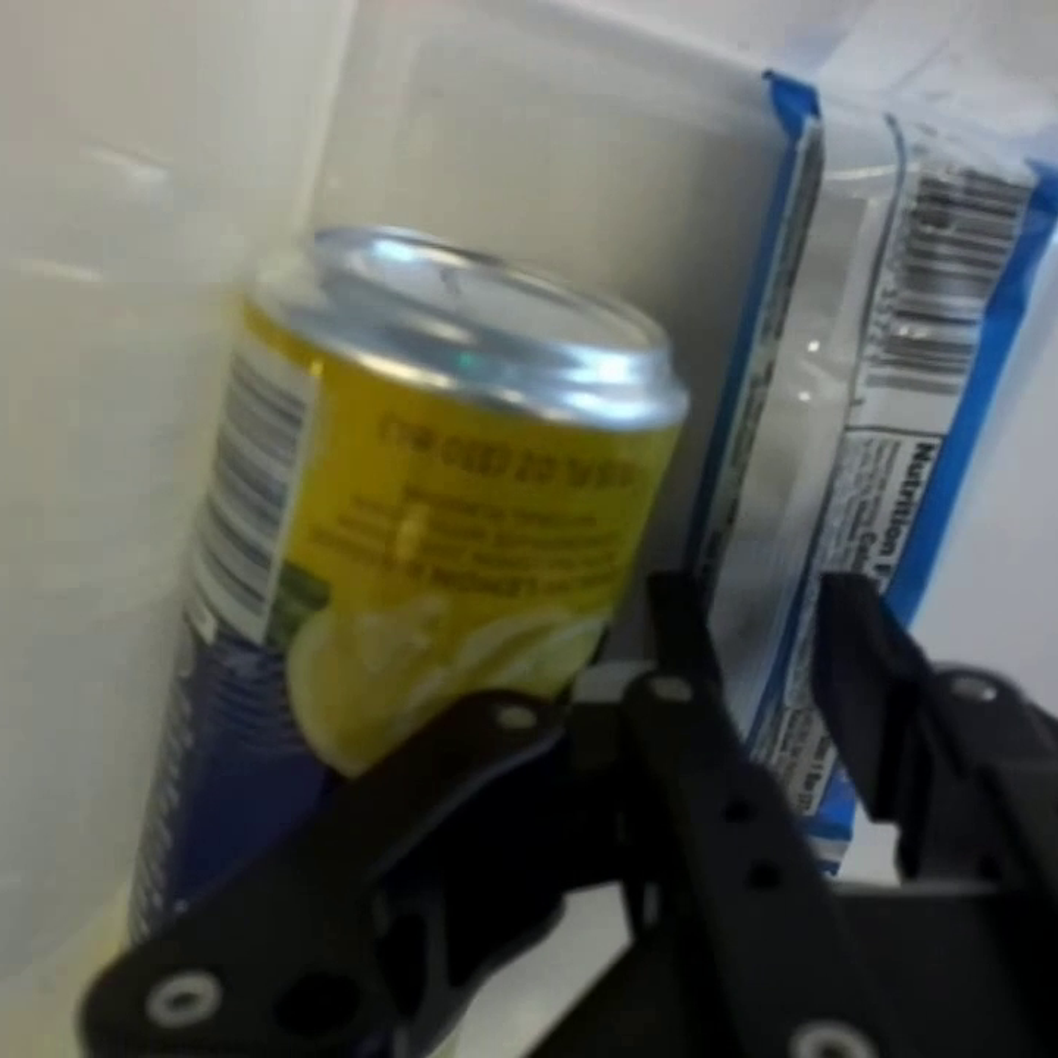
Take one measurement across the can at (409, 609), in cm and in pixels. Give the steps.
True size ≈ 5.2 cm
Opposite edges: (193, 568), (596, 646)
Size in pixels = √((596 - 193)² + (646 - 568)²) = 410 px
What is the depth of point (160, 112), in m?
0.16
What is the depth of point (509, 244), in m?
0.17
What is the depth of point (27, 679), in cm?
19.0
